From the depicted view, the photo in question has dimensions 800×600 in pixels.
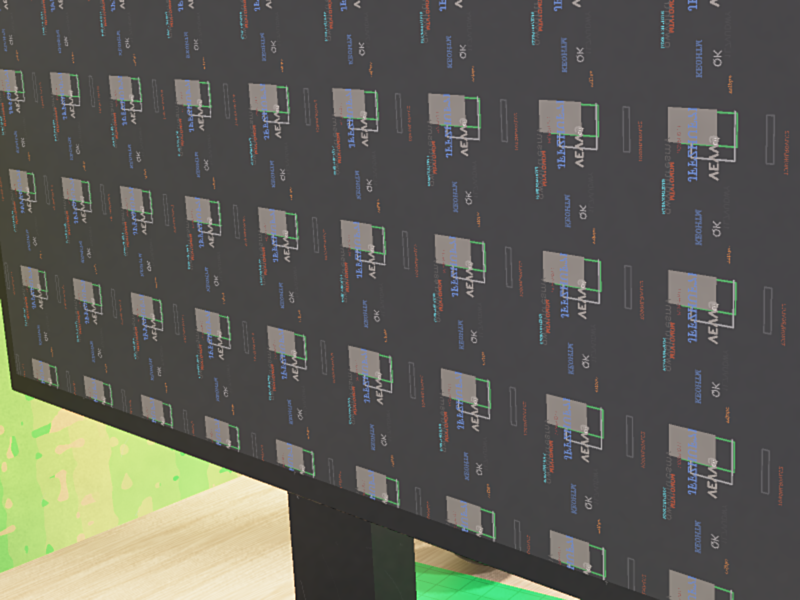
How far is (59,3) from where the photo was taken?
0.668 metres

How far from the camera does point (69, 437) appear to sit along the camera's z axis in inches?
38.66

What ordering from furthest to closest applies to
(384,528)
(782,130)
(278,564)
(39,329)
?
(278,564) → (39,329) → (384,528) → (782,130)

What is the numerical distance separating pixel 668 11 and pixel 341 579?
0.306m

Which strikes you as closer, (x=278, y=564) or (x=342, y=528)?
(x=342, y=528)

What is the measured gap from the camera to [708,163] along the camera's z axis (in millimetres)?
428

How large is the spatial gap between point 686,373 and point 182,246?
271mm

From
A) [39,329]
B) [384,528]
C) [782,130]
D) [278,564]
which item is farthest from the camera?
[278,564]

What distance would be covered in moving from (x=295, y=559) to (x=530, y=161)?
0.250 meters

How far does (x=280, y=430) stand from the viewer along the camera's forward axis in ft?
2.012

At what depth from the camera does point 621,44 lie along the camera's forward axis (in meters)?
0.442

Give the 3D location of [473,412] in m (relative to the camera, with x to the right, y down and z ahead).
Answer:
(0.027, 0.042, 0.524)

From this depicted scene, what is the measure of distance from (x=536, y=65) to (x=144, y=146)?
0.780ft

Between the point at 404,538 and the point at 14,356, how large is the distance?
277 millimetres

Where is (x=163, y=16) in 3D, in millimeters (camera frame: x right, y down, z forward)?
(-103, -123, 611)

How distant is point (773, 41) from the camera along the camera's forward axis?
404mm

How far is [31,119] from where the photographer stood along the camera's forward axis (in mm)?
709

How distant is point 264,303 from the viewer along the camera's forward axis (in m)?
0.602

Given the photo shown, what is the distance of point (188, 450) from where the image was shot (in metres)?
0.670

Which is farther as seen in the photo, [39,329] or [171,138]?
[39,329]

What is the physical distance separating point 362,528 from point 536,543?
0.110m

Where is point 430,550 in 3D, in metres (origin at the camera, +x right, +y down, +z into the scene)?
(0.019, 0.158, 0.888)

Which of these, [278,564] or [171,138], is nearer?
[171,138]
